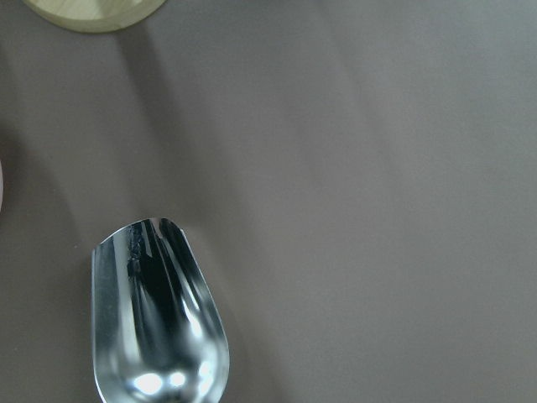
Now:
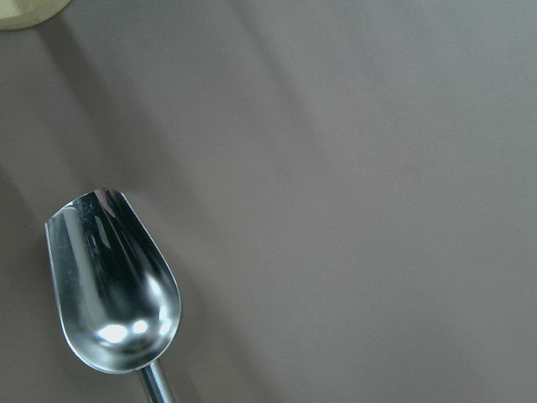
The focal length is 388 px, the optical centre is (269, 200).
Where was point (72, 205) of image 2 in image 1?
[123, 231]
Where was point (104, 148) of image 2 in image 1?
[166, 171]
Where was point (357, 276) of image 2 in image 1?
[423, 355]
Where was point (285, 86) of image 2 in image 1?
[374, 133]
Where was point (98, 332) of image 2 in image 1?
[132, 381]
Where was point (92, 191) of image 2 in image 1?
[147, 219]
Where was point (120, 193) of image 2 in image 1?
[176, 226]
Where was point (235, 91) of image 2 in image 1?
[317, 131]
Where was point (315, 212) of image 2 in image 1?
[386, 277]
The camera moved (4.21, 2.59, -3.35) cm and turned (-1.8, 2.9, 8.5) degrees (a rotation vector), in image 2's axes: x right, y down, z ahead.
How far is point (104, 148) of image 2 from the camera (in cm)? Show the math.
In image 1: (166, 171)
Lens distortion: small
Corrected for the turn = (166, 171) rotated by (1.8, -2.9, -8.5) degrees = (140, 176)
Disparity in x = 140 - 104 = 36 px
Pixels from centre = 140 - 269 = -129 px
Depth = (focal length * move right - pixels from centre * move ahead) / disparity = (388 * 4.21 - (-129) * (-3.35)) / 36 = (1633.48 - 432.15) / 36 = 1201.33 / 36 = 33.4 cm
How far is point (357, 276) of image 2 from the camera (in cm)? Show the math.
In image 1: (423, 355)
Lens distortion: small
Corrected for the turn = (423, 355) rotated by (1.8, -2.9, -8.5) degrees = (419, 316)
Disparity in x = 419 - 357 = 62 px
Pixels from centre = 419 - 269 = 150 px
Depth = (focal length * move right - pixels from centre * move ahead) / disparity = (388 * 4.21 - 150 * (-3.35)) / 62 = (1633.48 - (-502.5)) / 62 = 2135.98 / 62 = 34.5 cm
